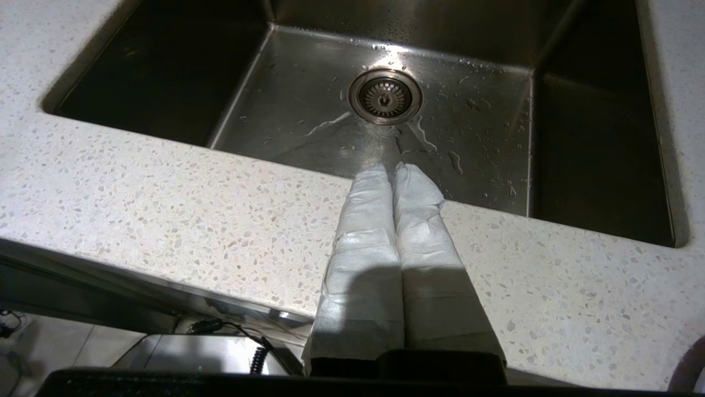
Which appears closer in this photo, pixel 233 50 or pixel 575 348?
pixel 575 348

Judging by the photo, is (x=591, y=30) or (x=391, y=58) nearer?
(x=591, y=30)

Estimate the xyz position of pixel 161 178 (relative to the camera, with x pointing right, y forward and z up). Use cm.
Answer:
(-14.4, 26.2, 1.6)

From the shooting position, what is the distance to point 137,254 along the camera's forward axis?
0.239 m

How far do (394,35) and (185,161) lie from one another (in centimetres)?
49.1

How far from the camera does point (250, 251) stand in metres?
0.242

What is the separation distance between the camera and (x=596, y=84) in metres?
0.415

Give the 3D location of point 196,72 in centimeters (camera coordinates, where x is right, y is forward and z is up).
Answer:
(-22.4, 49.8, 18.0)

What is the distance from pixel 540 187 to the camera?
49.8cm

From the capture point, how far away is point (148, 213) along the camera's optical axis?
0.251 m

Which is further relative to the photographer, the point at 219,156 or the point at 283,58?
the point at 283,58

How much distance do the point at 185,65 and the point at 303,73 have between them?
214 mm

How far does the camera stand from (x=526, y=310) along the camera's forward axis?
218mm

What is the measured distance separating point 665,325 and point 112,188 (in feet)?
1.229

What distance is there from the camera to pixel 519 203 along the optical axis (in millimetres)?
511

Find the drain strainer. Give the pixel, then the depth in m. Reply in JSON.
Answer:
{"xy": [385, 96], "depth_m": 0.609}

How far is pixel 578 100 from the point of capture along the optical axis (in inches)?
17.64

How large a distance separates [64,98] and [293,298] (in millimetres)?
279
